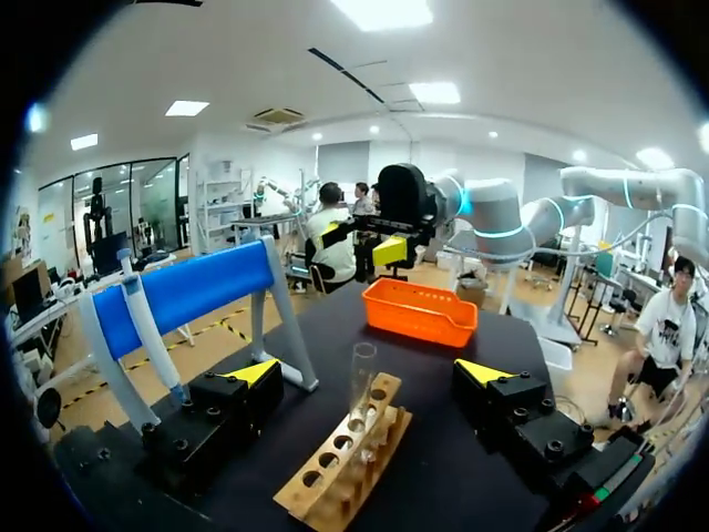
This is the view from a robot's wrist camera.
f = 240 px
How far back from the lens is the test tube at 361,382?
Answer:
The test tube at 361,382 appears at a camera distance of 201 mm.
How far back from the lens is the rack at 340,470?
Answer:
The rack at 340,470 appears at a camera distance of 182 mm.
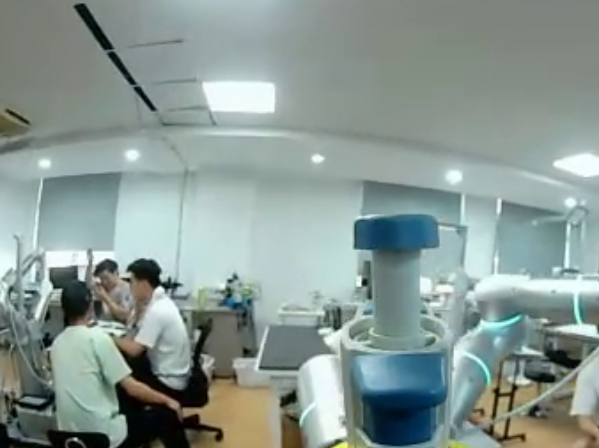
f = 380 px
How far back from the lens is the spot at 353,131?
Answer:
The spot at 353,131 appears at a camera distance of 3895 mm.
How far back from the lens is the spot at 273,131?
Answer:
The spot at 273,131 appears at a camera distance of 3838 mm.
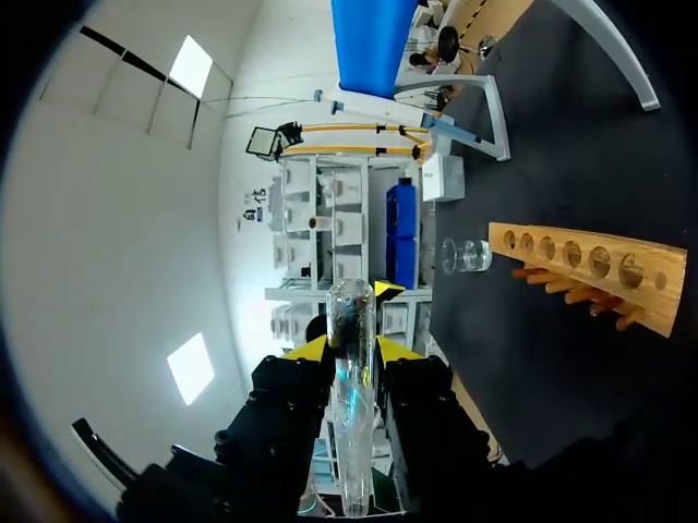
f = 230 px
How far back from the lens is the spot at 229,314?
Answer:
The spot at 229,314 appears at a camera distance of 2514 mm.
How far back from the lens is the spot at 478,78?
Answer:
The spot at 478,78 appears at a camera distance of 263 mm.
